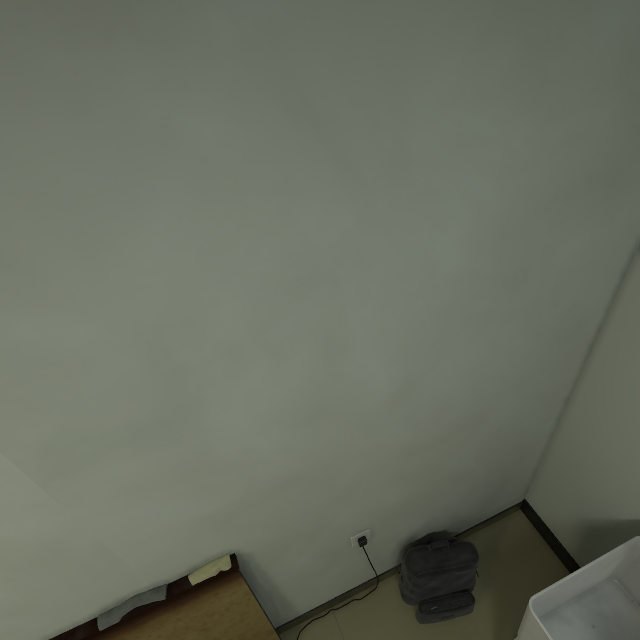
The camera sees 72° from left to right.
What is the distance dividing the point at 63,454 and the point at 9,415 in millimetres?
152

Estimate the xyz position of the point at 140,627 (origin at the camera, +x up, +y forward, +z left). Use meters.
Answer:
(-0.981, 1.405, 0.573)

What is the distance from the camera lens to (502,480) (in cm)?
203.7

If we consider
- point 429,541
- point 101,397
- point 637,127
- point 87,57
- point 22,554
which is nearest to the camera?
point 87,57

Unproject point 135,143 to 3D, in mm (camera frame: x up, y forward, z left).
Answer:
(244, 609, 255)

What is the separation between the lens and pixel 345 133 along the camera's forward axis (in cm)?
71.8

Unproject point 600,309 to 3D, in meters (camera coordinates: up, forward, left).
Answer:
(0.034, 1.411, -0.899)

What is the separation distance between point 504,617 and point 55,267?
2.384m

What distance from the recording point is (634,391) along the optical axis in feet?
4.778

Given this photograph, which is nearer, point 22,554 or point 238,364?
point 238,364

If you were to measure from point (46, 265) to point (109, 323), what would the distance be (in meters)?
0.141

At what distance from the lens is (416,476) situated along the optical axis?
163.9cm

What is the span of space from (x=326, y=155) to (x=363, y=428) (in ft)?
2.700

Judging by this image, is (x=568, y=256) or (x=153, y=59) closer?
(x=153, y=59)

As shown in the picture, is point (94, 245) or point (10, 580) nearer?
point (94, 245)

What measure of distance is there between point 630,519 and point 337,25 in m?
1.954

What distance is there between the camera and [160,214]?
681 mm

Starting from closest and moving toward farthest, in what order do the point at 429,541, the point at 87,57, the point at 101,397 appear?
the point at 87,57 < the point at 101,397 < the point at 429,541

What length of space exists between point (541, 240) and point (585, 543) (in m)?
1.640

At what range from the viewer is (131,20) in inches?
20.76

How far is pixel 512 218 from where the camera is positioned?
0.994m

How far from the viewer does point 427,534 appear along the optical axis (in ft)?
6.848

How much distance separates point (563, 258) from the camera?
1164 mm
